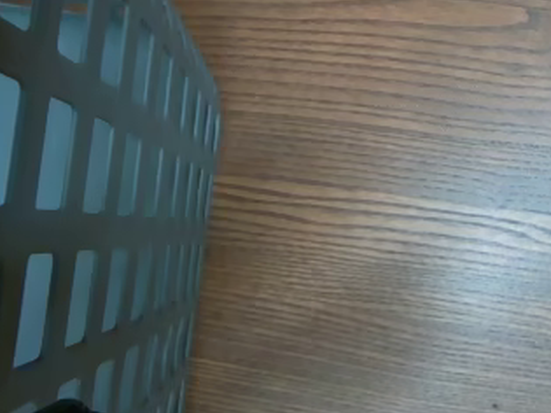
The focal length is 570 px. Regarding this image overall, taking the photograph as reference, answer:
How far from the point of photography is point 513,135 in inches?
12.68

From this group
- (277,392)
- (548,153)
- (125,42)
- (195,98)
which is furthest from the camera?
(277,392)

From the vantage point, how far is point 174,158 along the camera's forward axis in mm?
250

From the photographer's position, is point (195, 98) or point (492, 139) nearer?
point (195, 98)

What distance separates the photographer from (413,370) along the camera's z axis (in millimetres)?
326

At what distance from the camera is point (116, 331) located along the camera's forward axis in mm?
193

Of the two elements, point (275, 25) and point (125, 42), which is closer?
point (125, 42)

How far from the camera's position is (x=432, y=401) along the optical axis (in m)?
0.323

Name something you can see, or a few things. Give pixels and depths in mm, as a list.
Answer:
- basket (88, 207): 162 mm

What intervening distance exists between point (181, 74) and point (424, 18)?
164 mm

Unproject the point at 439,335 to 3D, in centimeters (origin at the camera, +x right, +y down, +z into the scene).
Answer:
(9.7, 7.6, 32.4)

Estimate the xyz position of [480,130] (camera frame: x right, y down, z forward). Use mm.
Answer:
(122, -46, 326)

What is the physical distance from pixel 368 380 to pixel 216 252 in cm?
11.9

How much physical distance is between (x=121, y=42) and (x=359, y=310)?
21.4cm

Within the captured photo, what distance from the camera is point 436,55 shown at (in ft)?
1.095

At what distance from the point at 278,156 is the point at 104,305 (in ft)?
0.614

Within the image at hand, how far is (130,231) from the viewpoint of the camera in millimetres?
199

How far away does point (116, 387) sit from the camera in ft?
0.652
